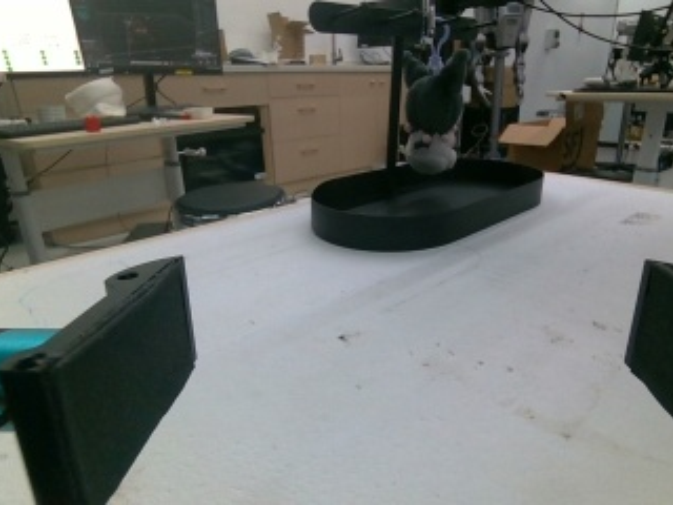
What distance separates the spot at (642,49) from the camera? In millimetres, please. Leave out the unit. 1785
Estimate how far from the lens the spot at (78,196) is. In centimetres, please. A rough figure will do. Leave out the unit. 174
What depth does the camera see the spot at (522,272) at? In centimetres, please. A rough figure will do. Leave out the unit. 32
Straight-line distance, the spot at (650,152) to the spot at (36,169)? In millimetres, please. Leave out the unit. 2490
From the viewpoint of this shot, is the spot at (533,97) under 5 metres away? Yes.
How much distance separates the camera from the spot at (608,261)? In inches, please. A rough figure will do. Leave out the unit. 13
